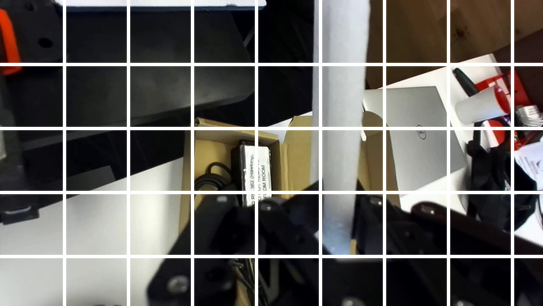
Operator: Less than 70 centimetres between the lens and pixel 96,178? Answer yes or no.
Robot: No.
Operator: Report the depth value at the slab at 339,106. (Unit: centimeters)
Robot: 11.7
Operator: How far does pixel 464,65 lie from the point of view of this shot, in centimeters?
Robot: 108.5
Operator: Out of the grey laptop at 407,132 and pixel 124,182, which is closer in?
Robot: pixel 124,182
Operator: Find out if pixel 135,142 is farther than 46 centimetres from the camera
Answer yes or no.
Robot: Yes.
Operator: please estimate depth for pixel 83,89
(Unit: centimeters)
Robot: 22.0
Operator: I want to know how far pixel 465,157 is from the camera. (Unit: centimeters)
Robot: 87.6
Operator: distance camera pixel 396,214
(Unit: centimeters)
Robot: 12.1
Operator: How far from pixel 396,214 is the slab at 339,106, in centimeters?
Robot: 4.7
